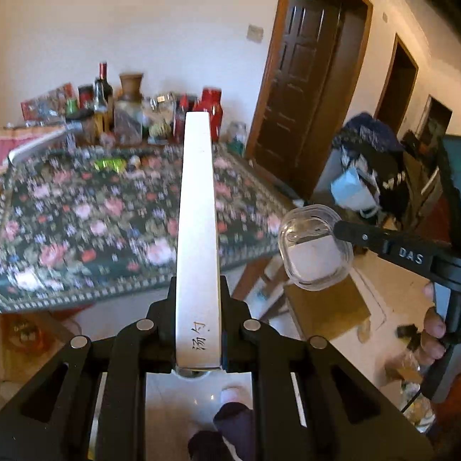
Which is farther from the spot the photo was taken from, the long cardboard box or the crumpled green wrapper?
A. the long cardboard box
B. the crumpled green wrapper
B.
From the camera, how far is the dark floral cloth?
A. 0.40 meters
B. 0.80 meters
A.
